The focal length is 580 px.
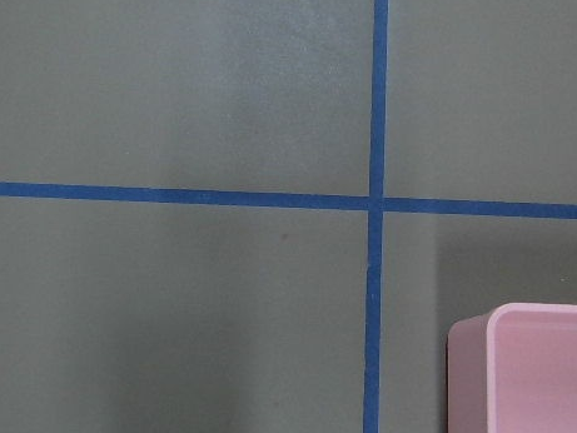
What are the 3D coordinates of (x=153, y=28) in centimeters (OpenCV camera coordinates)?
(-10.0, -14.0, 42.8)

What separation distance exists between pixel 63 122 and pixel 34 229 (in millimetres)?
81

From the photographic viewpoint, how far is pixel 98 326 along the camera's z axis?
0.39 meters

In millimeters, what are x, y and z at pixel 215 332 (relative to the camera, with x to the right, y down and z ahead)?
(-50, 79, 392)

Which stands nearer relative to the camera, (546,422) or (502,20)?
(546,422)

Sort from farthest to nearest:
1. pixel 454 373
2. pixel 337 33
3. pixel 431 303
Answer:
pixel 337 33, pixel 431 303, pixel 454 373

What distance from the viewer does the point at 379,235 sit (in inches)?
15.98

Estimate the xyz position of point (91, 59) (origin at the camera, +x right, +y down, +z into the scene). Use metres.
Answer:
(-0.145, -0.116, 0.423)

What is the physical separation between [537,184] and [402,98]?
0.11m

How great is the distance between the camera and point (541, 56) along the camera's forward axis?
1.411 ft

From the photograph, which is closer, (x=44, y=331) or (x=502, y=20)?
(x=44, y=331)

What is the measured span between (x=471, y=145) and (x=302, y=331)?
17.7 centimetres

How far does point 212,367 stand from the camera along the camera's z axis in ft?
1.27

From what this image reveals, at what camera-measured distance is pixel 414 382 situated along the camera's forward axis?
39.0cm

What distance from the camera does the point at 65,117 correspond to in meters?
0.41

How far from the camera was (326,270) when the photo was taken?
401 millimetres

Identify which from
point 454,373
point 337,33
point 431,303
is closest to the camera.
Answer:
point 454,373

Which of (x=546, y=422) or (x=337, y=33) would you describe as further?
(x=337, y=33)

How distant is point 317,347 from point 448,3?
26.8 cm

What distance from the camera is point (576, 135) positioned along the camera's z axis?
0.42 metres

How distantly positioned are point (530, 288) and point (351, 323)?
125mm

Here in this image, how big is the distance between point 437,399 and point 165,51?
0.31m

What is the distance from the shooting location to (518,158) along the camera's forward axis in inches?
16.43
